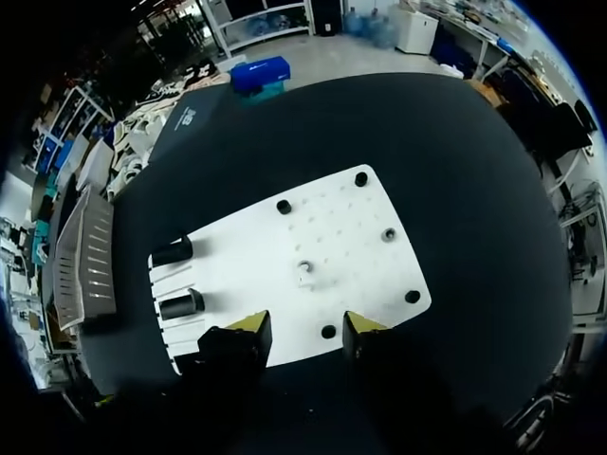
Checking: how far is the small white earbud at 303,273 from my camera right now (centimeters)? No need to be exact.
17
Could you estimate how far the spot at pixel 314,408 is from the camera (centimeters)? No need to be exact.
15
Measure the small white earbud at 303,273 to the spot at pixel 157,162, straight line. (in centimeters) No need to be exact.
32
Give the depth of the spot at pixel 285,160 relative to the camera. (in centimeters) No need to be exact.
22
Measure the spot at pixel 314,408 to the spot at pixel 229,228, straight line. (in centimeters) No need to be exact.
21
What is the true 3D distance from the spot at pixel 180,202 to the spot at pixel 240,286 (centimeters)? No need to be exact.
15
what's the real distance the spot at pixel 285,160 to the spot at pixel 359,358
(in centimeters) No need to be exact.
21
